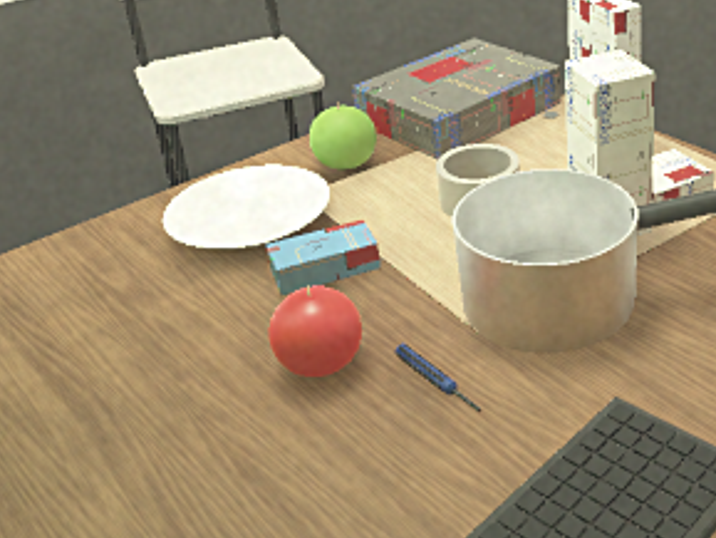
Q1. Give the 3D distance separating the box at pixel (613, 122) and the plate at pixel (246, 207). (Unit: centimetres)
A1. 44.6

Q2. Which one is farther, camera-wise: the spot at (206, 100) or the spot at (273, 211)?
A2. spot at (206, 100)

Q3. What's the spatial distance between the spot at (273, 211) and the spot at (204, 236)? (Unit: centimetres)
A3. 8.1

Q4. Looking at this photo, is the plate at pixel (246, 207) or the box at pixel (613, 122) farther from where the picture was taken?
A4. plate

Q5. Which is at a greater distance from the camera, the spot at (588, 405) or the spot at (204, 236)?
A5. spot at (204, 236)

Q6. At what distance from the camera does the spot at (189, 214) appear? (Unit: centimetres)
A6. 114.3

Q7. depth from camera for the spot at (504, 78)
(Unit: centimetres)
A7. 124.9

